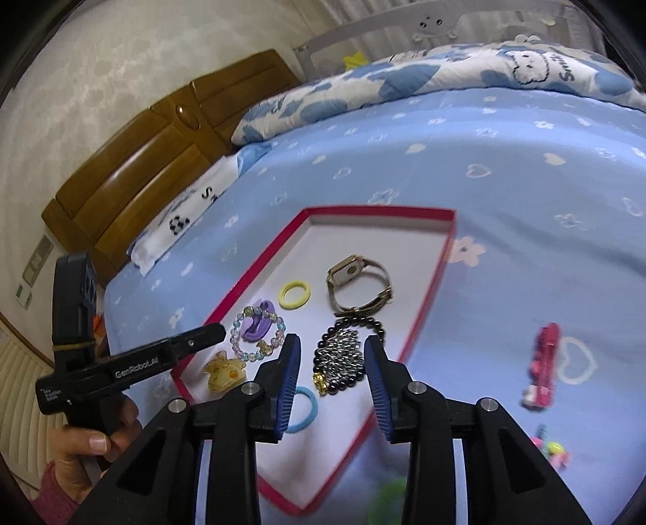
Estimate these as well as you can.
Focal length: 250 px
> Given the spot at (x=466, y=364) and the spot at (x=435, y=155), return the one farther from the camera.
the spot at (x=435, y=155)
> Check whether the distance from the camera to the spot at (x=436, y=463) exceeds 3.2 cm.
yes
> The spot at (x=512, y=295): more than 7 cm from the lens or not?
yes
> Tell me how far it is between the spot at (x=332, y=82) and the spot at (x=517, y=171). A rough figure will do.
roughly 96 cm
